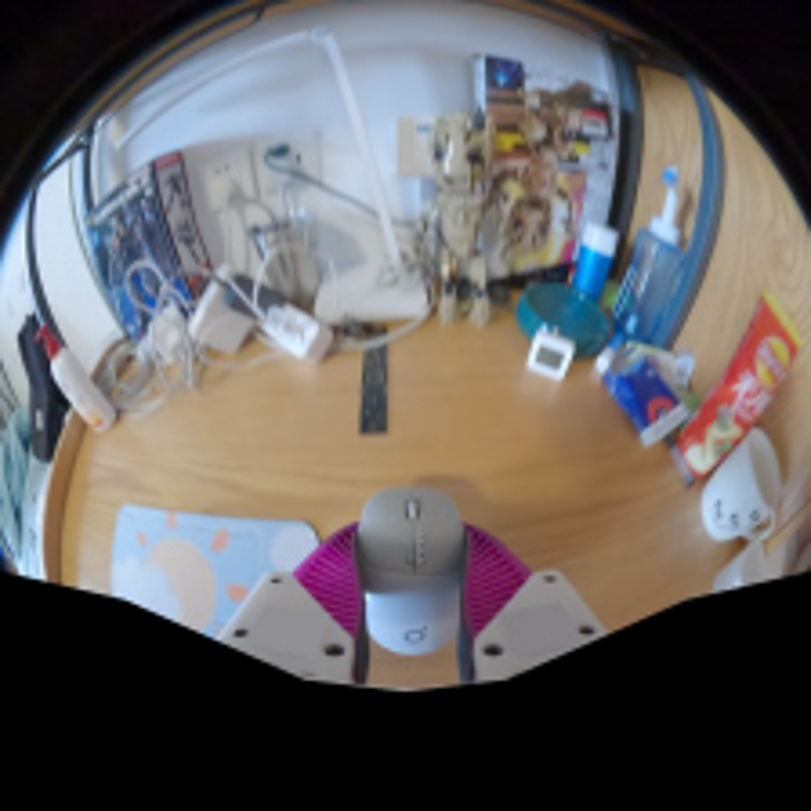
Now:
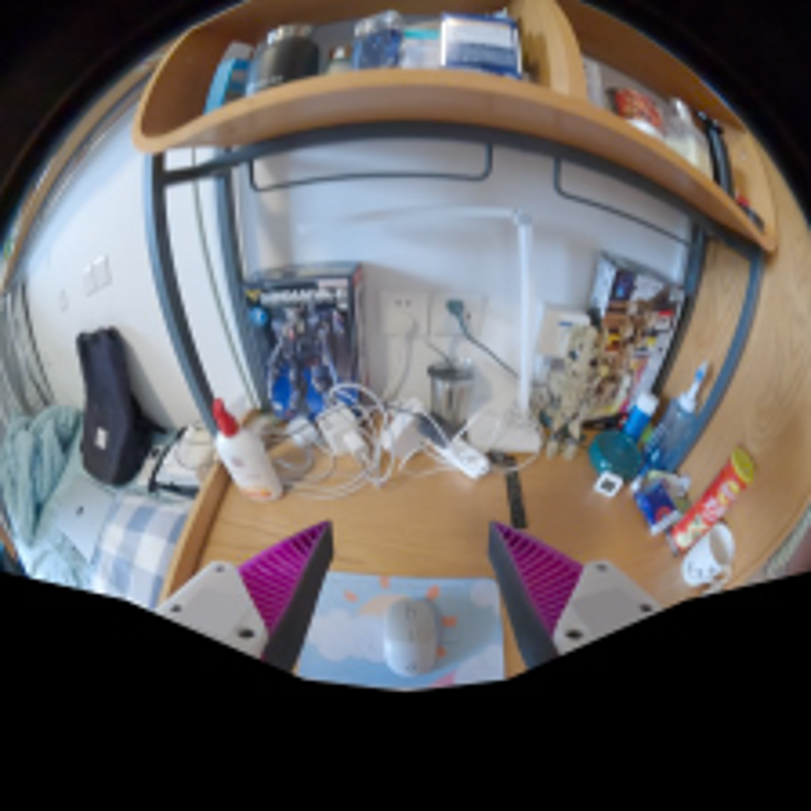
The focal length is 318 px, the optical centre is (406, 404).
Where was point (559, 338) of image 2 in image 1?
[425, 149]
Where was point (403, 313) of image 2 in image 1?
[225, 180]
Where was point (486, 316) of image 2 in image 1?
[326, 154]
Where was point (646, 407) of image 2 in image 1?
[601, 244]
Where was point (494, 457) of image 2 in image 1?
[347, 329]
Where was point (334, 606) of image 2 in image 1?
[130, 550]
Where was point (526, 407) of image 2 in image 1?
[398, 254]
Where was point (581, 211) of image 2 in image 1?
[431, 26]
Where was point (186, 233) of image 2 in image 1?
[65, 199]
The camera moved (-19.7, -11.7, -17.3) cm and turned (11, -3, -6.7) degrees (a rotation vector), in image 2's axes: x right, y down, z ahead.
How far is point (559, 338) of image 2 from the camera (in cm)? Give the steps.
In image 1: (425, 149)
Lens distortion: too large to triangulate
Estimated depth ≈ 49.6 cm
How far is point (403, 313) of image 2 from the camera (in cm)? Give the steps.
In image 1: (225, 180)
Lens distortion: too large to triangulate
Estimated depth ≈ 54.0 cm
